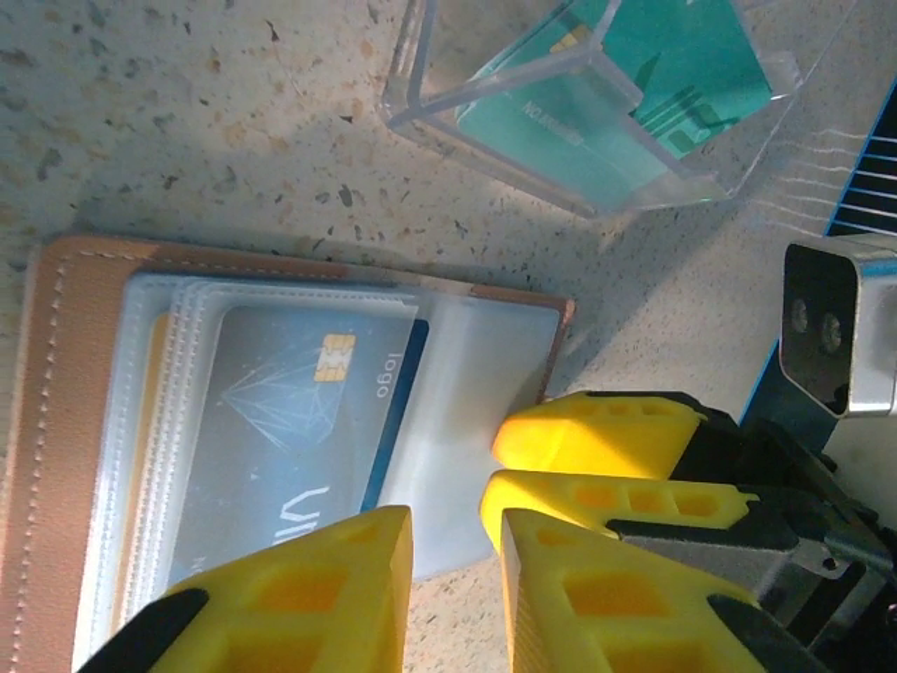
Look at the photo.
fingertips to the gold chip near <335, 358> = left 0.03 meters, up 0.02 meters, forward 0.03 meters
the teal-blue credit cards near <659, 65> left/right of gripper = right
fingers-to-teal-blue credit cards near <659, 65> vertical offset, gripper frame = up 0.07 meters
